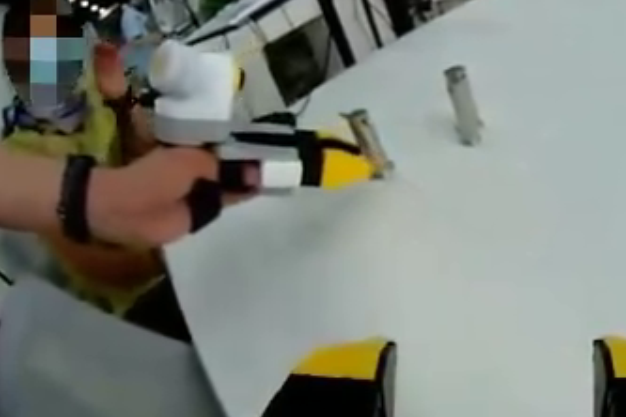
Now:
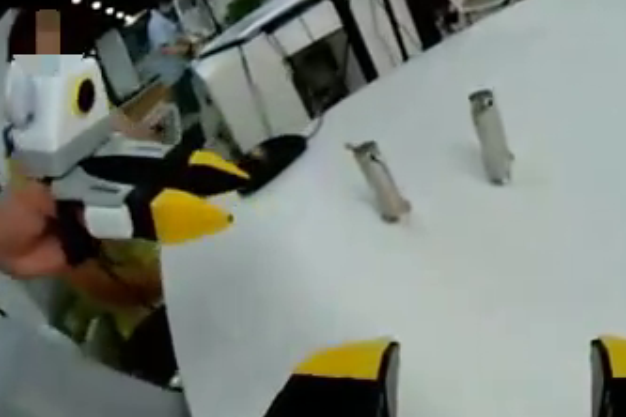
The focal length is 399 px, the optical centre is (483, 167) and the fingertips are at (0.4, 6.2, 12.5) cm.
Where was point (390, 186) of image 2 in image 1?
[376, 147]
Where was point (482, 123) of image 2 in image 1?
[455, 94]
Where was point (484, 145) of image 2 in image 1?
[457, 113]
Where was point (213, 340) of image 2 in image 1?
[222, 299]
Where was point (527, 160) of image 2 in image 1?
[496, 127]
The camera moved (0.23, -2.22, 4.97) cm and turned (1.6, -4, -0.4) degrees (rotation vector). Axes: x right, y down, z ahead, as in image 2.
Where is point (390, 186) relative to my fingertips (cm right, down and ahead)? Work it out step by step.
In image 1: (376, 147)
Lens distortion: small
Without the rotation = (376, 147) rotated by (-1.6, 4, 0.4) degrees = (406, 158)
Shift in y = 158 - 186 = -28 px
Pixels from centre = 158 - 167 = -9 px
Depth = (focal length * move down - pixels from centre * move ahead) / shift = (399 * (-2.22) - (-9) * 4.97) / (-28) = (-885.78 - (-44.73)) / (-28) = -841.05 / (-28) = 30.0 cm
Right of the camera = (x - centre x) * depth / focal length = (390 - 483) * 30.0 / 399 = -7.0 cm
Down from the camera = (y - centre y) * depth / focal length = (186 - 167) * 30.0 / 399 = 1.4 cm
Offset = (right, down, depth) - fingertips = (-7.0, 1.4, 30.0) - (0.4, 6.2, 12.5) = (-7.4, -4.8, 17.5) cm
Between the fingers? no
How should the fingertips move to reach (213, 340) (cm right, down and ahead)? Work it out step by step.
In image 1: (222, 299)
Lens distortion: too large to triangulate
Depth by eye ~ 23.9 cm
Right of the camera ~ -21.3 cm
Down from the camera ~ 13.7 cm
Offset = (right, down, depth) - fingertips = (-21.3, 13.7, 23.9) - (0.4, 6.2, 12.5) = (-21.7, 7.5, 11.4) cm
Between the fingers? no
